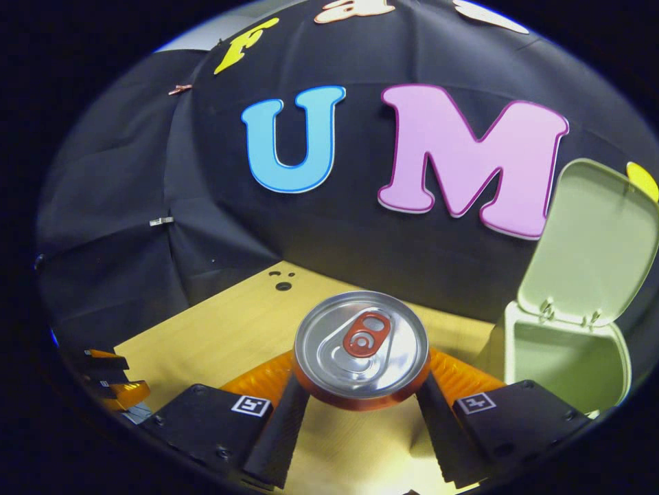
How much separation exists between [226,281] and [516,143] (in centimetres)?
109.2

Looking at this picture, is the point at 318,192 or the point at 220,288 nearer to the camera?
the point at 318,192

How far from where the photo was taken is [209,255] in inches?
33.72

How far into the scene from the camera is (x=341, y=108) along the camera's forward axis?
37.1 cm

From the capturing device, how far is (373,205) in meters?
0.458

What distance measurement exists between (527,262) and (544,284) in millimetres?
245

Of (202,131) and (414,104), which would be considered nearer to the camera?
(414,104)

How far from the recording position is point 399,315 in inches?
3.54

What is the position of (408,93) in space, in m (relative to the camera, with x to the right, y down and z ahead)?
(0.128, -0.322, 0.287)

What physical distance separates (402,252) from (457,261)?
129 mm

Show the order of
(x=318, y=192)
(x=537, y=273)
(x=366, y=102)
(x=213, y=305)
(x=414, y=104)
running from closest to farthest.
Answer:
(x=537, y=273) < (x=414, y=104) < (x=366, y=102) < (x=318, y=192) < (x=213, y=305)

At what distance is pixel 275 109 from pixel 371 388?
593 mm

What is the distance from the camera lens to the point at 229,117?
0.492 metres

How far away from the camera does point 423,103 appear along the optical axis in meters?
0.284

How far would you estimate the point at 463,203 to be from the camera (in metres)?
0.341

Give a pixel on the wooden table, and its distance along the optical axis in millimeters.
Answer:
[222, 330], 498 millimeters

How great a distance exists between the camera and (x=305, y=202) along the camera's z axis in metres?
0.559

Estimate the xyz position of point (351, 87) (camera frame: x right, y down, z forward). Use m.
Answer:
(0.029, -0.371, 0.335)
